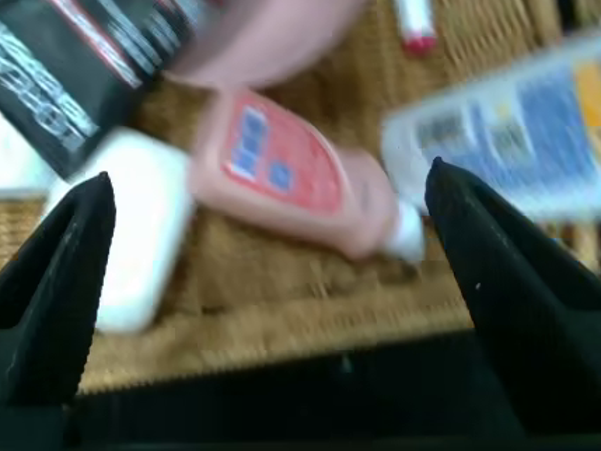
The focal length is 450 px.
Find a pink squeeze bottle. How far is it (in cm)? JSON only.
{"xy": [303, 186], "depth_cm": 18.8}
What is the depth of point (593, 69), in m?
0.140
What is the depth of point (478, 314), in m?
0.099
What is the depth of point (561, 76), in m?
0.148
